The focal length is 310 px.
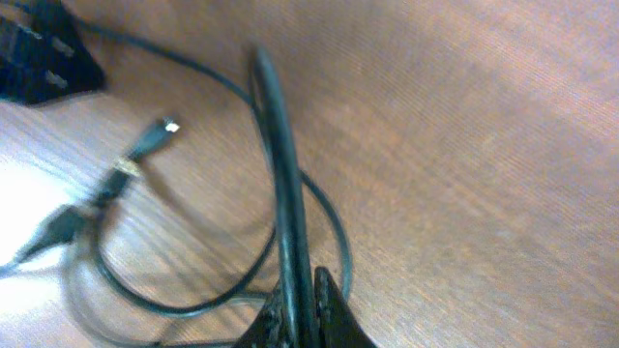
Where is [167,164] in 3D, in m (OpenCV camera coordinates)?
(-0.108, -0.006, 0.244)

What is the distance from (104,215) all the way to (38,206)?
2.21 inches

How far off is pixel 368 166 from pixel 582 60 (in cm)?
18.6

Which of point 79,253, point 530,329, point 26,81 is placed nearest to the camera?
point 26,81

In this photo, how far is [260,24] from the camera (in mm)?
262

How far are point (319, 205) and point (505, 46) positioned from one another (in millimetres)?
193

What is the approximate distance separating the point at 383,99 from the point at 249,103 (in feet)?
0.35

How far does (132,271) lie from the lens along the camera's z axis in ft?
0.76

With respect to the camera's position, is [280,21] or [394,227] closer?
[394,227]

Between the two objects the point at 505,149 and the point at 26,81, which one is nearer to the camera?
the point at 26,81

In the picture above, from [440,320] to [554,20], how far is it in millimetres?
248

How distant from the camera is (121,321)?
0.23m

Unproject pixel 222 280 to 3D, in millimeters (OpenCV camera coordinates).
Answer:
(-61, 78, 226)

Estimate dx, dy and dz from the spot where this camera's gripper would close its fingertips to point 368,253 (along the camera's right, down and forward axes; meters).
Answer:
(0.044, 0.023, 0.129)

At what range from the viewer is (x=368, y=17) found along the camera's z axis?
0.26 metres

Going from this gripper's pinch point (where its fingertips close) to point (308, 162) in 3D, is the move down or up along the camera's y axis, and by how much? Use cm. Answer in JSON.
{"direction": "up", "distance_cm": 4.2}

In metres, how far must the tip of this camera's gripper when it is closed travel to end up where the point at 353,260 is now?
0.14

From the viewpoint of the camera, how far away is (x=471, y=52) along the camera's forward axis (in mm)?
247

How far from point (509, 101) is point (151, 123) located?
0.920 ft

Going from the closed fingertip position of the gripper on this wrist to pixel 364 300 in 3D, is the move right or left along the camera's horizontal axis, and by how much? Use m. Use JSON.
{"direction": "right", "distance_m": 0.040}

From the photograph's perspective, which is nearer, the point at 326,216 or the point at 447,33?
the point at 326,216

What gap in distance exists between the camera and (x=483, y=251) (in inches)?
8.65

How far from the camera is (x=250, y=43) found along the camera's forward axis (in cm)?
25.9

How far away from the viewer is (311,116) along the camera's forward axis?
0.803 feet

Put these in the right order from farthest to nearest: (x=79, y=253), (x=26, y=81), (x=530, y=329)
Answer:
(x=79, y=253)
(x=530, y=329)
(x=26, y=81)

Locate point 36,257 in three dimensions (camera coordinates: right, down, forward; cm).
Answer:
(-20.6, 6.5, 23.7)

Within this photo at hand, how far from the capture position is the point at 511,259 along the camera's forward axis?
218mm
